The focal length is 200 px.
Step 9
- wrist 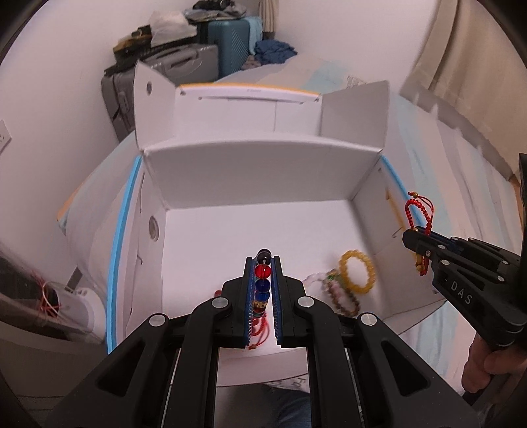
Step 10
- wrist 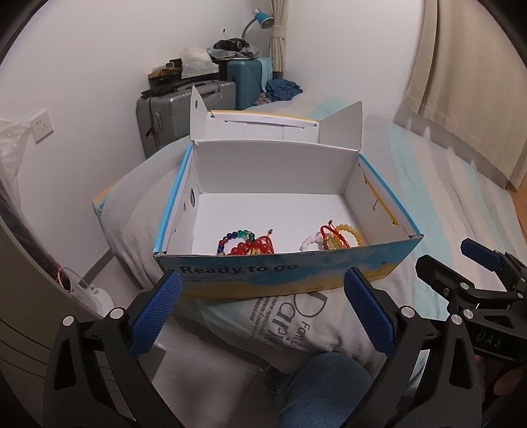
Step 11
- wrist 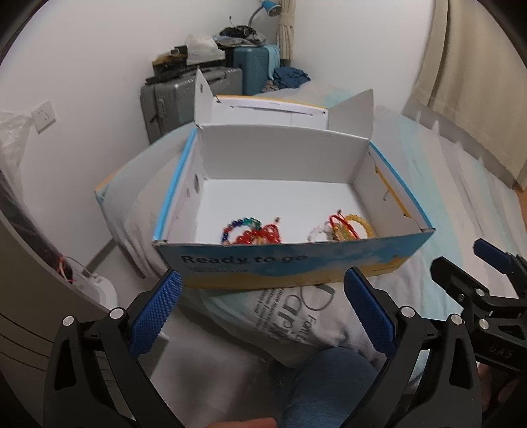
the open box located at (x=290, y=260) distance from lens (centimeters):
20
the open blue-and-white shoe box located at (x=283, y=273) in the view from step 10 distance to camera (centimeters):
22
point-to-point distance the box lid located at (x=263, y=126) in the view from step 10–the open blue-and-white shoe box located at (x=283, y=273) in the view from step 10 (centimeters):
47
